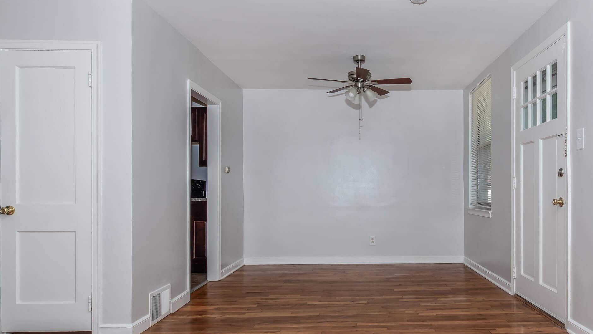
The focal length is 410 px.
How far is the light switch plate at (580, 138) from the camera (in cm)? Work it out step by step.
Opposite edges: (580, 128), (580, 149)
Real span ≈ 14.9 cm
Span in the image = 149 − 128 = 21 px
Distance from the camera = focal length × real span / span in the image = 410 × 14.9 / 21 = 290.9 cm
